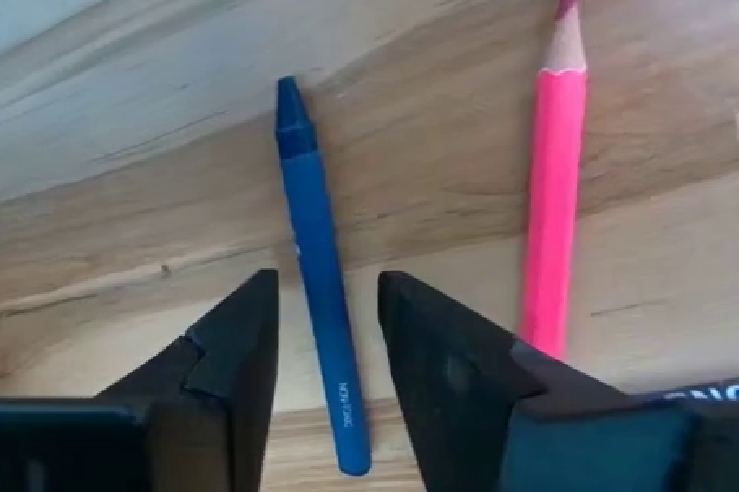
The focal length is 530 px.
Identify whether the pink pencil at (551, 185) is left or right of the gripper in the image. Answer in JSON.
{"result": "right"}
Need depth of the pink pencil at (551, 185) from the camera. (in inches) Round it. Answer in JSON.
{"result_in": 3}
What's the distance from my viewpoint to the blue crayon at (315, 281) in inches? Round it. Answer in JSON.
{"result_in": 4}
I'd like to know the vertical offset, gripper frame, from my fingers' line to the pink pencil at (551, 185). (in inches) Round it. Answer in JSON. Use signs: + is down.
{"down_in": -1}
